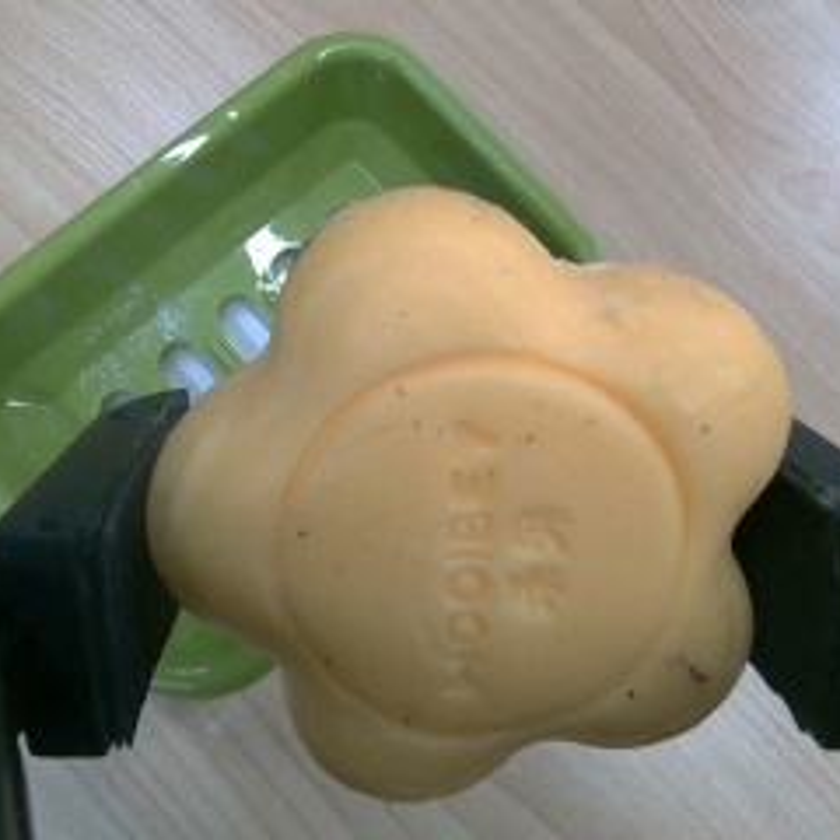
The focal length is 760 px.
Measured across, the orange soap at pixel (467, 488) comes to 2.4 inches.
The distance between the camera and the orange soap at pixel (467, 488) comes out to 2.5 inches.
